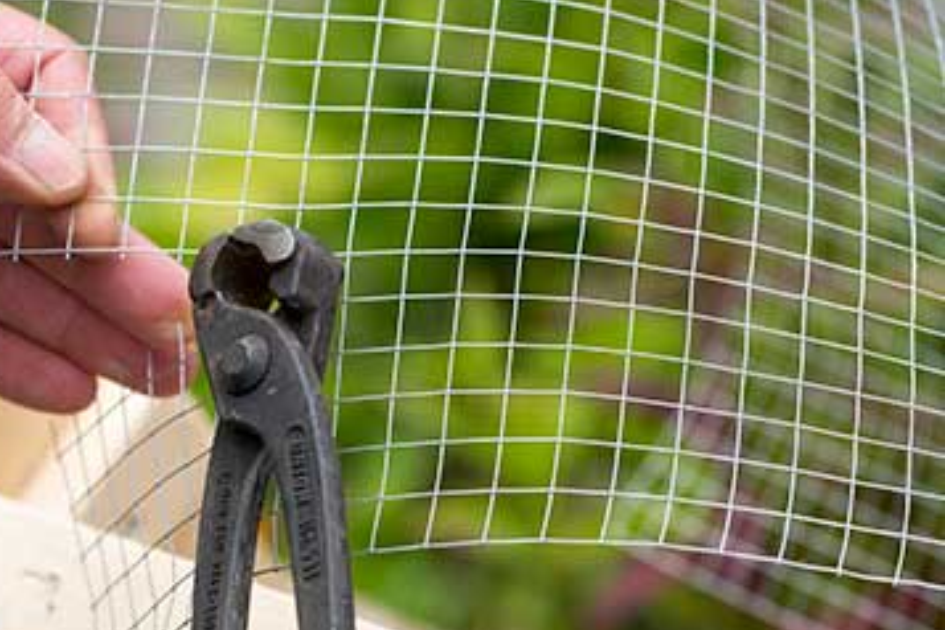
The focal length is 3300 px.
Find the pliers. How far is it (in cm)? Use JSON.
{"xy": [292, 451], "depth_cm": 77.6}
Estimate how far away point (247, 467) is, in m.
0.80
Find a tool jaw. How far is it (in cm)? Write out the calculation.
Position in the image: (271, 281)
Opposite edges: (199, 255), (337, 308)
Size in the image = sqrt((337 - 199)^2 + (308 - 255)^2) = 148 px
True size: about 3.6 cm
Distance = focal length * true size / size in the image = 3300 * 3.6 / 148 = 80.3 cm
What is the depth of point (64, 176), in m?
0.90
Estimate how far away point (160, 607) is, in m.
0.90
